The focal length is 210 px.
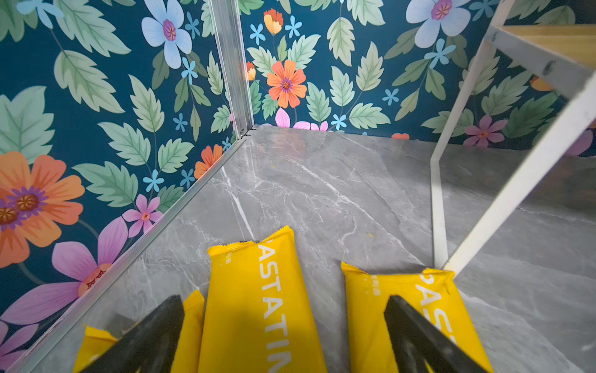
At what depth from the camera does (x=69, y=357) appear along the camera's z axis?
164mm

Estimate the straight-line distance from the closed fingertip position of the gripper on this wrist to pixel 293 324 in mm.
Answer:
65

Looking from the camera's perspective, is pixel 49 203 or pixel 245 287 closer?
pixel 245 287

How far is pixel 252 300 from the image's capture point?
161 millimetres

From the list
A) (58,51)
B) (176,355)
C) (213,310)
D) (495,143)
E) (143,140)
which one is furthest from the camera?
(495,143)

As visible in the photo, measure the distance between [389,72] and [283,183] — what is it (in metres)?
0.271

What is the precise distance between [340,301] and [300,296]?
0.043 meters

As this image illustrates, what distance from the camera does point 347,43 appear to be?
366 millimetres

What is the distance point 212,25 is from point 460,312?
51.2cm

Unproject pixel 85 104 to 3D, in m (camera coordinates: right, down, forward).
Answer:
(-0.223, -0.089, 0.232)

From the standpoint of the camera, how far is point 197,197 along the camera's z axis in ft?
0.979

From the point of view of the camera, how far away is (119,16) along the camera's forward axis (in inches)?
9.81

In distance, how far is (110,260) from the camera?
0.279 m

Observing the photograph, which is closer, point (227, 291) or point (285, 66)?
point (227, 291)

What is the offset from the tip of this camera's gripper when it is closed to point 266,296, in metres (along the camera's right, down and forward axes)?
(-0.014, 0.027, 0.068)

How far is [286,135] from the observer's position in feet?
1.393

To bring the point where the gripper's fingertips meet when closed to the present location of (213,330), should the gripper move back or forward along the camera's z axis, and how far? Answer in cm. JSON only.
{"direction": "forward", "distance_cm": 5.3}

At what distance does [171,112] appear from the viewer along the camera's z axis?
1.110 ft

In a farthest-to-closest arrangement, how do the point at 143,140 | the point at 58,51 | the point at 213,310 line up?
the point at 143,140, the point at 58,51, the point at 213,310

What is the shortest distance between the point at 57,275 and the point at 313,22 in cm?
49.0

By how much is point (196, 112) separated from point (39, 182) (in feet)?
0.774

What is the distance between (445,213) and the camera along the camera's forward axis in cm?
25.1

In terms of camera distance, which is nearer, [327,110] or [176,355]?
[176,355]

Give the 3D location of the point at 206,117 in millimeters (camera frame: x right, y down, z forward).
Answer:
(-158, -134, 414)

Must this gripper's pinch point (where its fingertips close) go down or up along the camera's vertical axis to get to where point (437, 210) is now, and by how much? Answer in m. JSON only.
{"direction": "up", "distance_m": 0.027}

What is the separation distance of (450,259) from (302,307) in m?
0.132

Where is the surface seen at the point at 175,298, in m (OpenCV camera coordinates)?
(-0.044, 0.040, 0.083)
